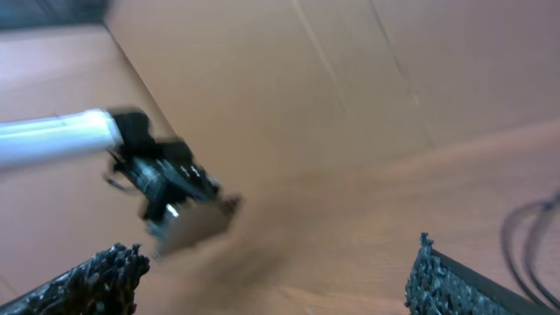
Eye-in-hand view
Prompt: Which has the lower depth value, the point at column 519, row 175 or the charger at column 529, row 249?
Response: the charger at column 529, row 249

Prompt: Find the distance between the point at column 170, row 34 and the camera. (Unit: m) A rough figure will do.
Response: 0.85m

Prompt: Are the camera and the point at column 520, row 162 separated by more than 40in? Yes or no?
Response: no

